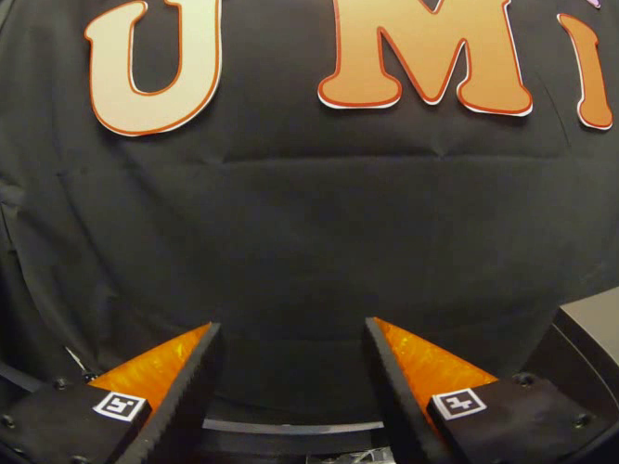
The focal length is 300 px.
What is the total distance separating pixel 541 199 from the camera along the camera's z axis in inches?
19.05

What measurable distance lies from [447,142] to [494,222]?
20.3cm

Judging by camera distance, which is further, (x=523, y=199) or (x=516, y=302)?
(x=516, y=302)

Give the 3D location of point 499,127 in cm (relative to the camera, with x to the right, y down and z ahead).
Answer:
(34.1, -20.4, 43.3)

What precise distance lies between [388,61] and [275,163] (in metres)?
0.270

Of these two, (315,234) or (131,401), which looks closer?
(131,401)

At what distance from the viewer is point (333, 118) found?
445mm

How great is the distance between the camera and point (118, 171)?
51.1 centimetres

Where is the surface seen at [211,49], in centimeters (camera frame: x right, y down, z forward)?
(-16.0, -34.1, 39.5)

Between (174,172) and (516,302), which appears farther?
(516,302)

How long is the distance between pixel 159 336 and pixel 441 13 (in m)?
1.033

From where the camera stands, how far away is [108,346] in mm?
704

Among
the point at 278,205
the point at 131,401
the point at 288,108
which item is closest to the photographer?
the point at 131,401

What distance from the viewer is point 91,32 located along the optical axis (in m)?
0.364

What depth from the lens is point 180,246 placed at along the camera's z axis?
0.567 meters

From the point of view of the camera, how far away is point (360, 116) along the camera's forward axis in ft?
1.447

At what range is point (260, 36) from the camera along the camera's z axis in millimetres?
386

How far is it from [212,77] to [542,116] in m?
0.615

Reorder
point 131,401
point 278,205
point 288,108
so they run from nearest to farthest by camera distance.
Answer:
1. point 131,401
2. point 288,108
3. point 278,205

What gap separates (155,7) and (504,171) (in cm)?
73.9

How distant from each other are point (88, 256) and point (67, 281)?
0.110 meters

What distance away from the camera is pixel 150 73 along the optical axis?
0.416 m

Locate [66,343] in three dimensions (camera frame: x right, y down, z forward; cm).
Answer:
(-67.1, 38.1, 59.0)
